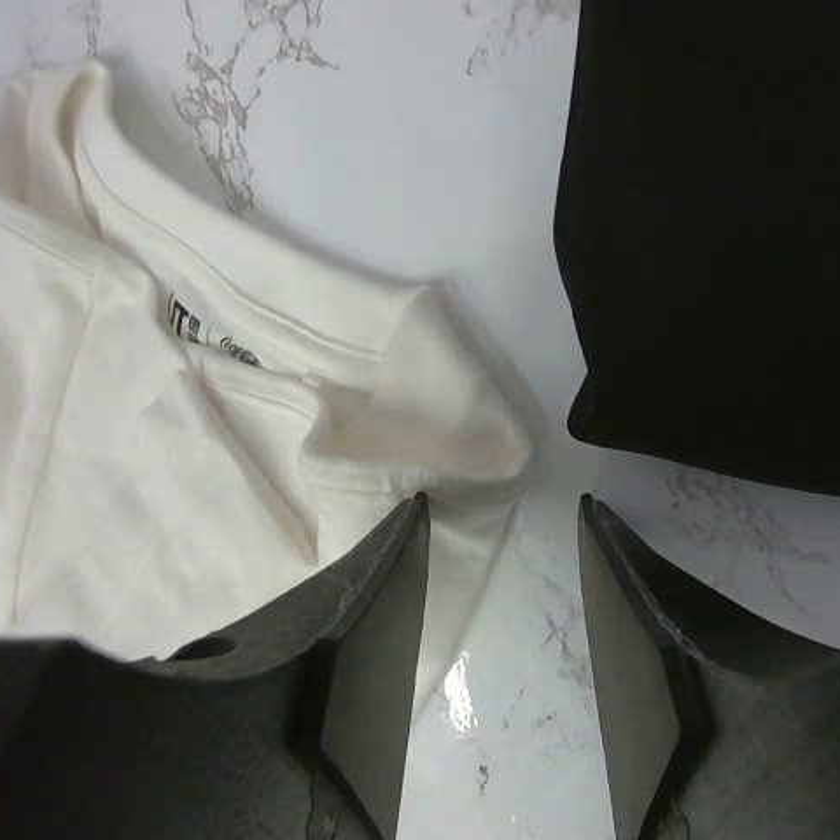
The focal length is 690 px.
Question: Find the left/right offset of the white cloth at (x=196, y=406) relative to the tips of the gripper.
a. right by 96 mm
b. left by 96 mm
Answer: b

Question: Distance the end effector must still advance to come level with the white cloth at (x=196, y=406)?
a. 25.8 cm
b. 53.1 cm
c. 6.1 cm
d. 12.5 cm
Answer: c

